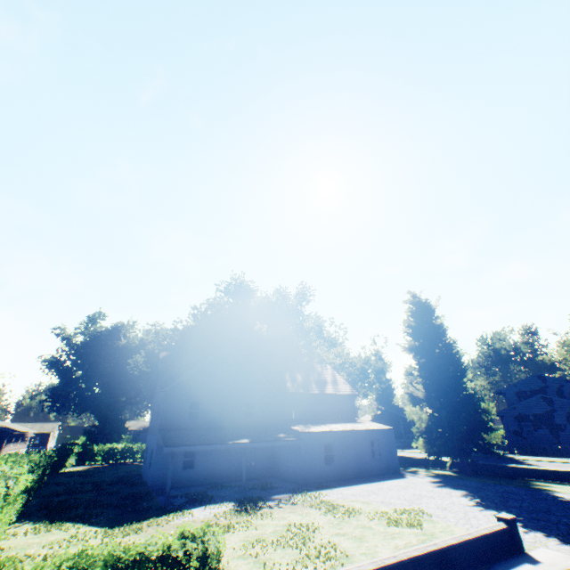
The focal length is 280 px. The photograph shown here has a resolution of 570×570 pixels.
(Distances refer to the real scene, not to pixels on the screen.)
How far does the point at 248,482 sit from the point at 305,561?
15.7 m

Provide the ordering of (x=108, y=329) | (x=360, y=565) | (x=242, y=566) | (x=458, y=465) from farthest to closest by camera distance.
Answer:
(x=108, y=329), (x=458, y=465), (x=242, y=566), (x=360, y=565)

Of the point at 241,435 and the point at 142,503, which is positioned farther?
the point at 241,435

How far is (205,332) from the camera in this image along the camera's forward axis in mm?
42781

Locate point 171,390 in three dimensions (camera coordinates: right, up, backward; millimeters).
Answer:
(-9643, -8963, -24203)

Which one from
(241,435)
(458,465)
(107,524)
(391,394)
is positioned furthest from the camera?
(391,394)

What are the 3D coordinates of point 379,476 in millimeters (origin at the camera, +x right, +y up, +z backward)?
(7764, -15637, -23328)

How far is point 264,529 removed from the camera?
12.0 meters

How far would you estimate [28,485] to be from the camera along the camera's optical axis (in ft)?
49.5

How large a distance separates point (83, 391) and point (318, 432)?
57.3m

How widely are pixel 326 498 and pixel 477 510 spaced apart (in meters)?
7.66

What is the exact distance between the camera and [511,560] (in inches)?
331

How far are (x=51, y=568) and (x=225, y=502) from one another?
1372 centimetres

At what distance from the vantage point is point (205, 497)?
699 inches

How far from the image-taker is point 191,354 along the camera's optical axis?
30.6 meters

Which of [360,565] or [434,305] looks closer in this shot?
[360,565]

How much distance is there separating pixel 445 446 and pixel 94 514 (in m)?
23.9

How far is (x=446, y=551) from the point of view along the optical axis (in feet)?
25.7

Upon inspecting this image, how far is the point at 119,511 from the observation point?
15.3m

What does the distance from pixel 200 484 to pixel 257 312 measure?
26.9 meters

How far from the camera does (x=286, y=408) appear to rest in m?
28.2

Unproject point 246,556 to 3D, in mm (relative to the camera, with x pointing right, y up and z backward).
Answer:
(-1295, -9062, -9523)

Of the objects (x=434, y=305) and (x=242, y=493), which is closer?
(x=242, y=493)
